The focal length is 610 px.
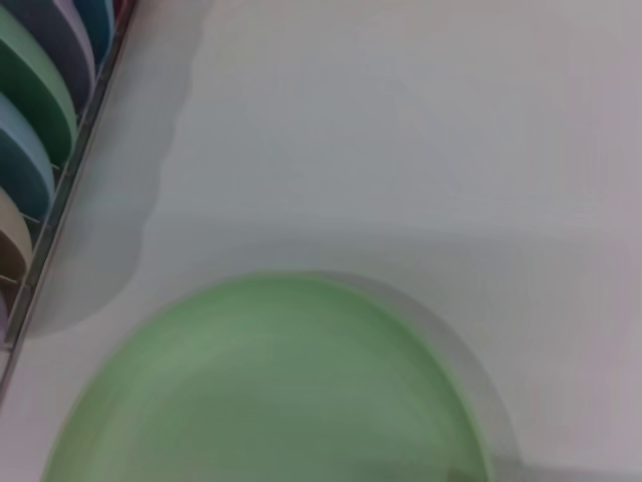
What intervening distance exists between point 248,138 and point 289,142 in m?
0.028

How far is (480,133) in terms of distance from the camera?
0.328m

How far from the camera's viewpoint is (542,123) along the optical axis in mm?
320

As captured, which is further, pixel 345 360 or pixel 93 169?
pixel 93 169

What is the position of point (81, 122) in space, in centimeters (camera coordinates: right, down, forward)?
(-15.5, -7.6, 38.5)

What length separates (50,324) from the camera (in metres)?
0.370

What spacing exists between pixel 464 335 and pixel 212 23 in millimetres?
270

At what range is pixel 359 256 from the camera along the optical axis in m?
0.324

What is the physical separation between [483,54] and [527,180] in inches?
3.24

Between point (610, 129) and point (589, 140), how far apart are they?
12 millimetres

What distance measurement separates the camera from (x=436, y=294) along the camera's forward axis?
0.305 meters

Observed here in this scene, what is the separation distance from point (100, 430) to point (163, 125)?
0.190m

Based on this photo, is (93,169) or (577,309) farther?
(93,169)

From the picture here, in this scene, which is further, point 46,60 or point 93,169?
point 93,169

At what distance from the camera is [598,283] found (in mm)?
285

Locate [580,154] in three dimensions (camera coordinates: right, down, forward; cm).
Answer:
(12.7, -4.4, 30.8)

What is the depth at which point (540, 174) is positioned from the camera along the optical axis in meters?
0.311

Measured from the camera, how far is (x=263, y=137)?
14.54 inches

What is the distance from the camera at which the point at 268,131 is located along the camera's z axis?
1.213 feet

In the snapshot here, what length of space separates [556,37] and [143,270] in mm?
269

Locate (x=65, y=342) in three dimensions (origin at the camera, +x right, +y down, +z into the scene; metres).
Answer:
(-0.155, 0.059, 0.362)
